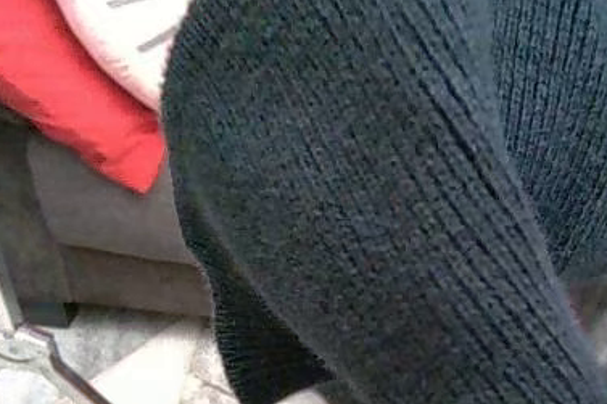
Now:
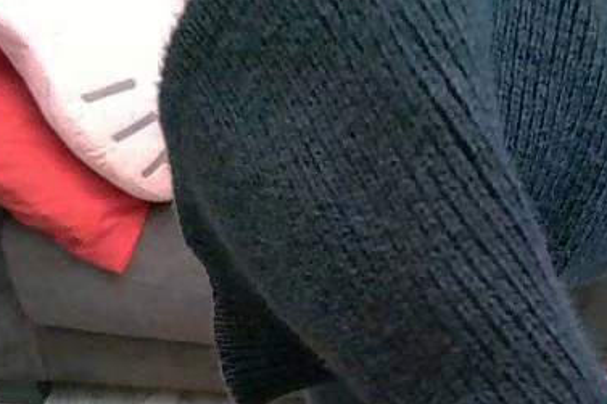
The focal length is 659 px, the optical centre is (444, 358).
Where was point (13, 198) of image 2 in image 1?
[38, 110]
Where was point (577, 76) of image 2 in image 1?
on the gripper
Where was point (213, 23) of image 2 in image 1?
on the gripper
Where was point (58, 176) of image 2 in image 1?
[83, 88]
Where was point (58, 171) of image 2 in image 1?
[83, 83]
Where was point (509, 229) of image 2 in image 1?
on the gripper
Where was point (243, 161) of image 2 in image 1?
on the gripper
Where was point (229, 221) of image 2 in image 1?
on the gripper
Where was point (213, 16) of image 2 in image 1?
on the gripper
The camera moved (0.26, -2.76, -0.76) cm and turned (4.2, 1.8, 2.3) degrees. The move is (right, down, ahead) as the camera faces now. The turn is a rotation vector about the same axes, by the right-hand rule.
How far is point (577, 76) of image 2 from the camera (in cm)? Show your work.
Same point in image 1: it moves with the camera, so can't triangulate
Estimated depth ≈ 7.3 cm
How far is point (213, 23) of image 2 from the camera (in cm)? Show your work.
Same point in image 1: it moves with the camera, so can't triangulate
Estimated depth ≈ 6.3 cm
